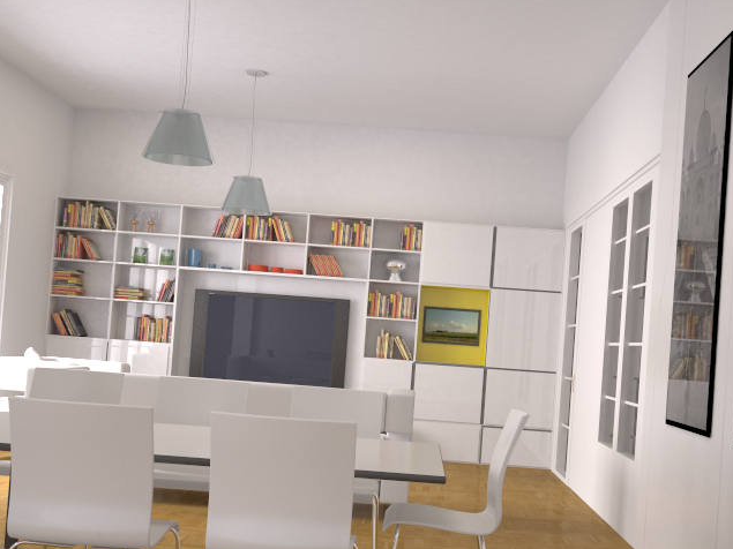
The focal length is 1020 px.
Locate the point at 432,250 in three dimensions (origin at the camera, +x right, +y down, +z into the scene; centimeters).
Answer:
(68, -24, 1064)

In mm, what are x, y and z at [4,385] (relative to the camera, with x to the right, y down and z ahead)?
(-2940, 906, 8333)

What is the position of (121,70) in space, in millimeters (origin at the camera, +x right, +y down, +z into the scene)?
(-2241, -1863, 9517)

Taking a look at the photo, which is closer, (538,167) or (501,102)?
(501,102)

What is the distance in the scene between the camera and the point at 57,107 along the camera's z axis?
1078 centimetres

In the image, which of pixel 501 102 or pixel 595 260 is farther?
pixel 501 102

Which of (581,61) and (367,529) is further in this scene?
(581,61)

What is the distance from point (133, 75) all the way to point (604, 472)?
18.3 feet

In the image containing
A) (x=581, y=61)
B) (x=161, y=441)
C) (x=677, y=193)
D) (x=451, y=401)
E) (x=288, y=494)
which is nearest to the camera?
(x=288, y=494)

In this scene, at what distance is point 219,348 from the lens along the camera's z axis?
1091 cm

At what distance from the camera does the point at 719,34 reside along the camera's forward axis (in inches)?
186

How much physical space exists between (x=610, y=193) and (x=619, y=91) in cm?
83

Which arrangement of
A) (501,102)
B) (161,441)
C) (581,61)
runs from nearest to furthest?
(161,441), (581,61), (501,102)

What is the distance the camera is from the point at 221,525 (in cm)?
332

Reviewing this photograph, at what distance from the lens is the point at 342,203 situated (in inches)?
437

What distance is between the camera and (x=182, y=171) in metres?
11.2

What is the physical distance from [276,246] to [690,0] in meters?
6.38

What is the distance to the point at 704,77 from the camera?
192 inches

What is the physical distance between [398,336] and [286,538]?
740cm

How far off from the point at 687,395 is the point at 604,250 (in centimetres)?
367

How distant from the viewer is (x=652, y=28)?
705 centimetres

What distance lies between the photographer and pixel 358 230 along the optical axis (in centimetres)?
1076

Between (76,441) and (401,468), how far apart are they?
1178 millimetres
